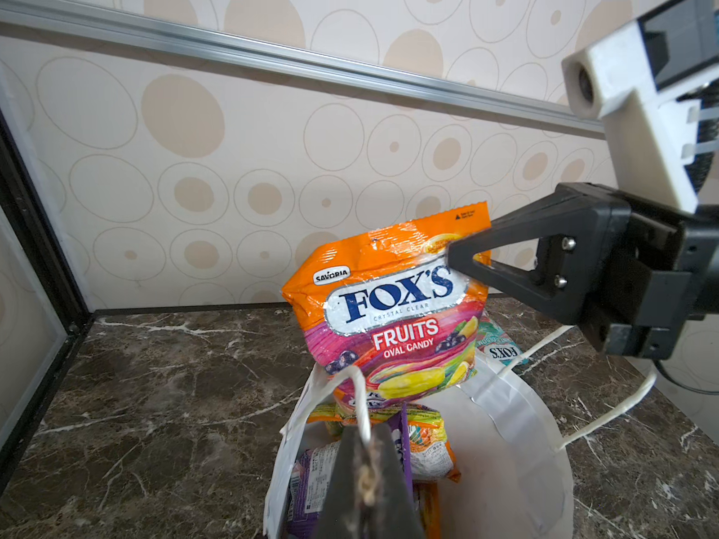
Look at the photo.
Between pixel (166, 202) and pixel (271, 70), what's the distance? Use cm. 26.0 cm.
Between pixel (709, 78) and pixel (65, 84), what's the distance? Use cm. 59.9 cm.
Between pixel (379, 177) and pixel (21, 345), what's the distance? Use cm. 61.7 cm.
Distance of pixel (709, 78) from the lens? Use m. 0.122 m.
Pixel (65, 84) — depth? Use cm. 38.7 cm.
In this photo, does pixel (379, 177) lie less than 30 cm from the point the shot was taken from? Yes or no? No.
